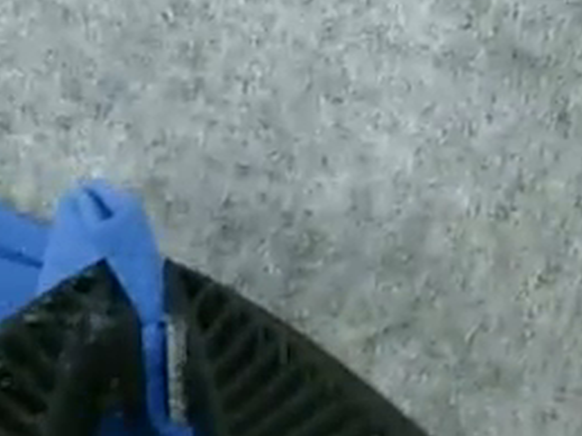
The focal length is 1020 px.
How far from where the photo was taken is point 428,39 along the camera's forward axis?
17.6 cm

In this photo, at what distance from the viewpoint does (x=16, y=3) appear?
15.5 centimetres

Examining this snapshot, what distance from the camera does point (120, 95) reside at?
0.16 meters

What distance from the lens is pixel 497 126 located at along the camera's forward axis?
0.18m

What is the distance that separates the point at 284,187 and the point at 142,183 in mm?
23

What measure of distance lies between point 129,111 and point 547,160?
73 mm

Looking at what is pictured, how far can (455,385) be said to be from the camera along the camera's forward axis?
0.17 m

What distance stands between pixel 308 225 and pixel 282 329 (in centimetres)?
4.7

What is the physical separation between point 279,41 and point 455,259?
4.7 cm

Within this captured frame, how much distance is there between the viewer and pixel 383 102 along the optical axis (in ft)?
0.57

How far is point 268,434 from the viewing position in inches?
4.14

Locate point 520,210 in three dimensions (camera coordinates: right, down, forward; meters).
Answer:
(0.039, -0.001, 0.179)

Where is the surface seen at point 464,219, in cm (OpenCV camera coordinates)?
(2.9, 0.0, 17.5)

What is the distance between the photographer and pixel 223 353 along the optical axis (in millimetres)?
119

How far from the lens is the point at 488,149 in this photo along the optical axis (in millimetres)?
178

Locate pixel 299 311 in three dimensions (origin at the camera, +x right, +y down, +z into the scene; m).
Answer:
(0.001, 0.015, 0.166)

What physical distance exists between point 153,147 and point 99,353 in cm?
4.8

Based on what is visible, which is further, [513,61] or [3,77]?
[513,61]

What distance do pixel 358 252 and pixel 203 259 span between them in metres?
0.03

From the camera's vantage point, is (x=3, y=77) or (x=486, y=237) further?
(x=486, y=237)
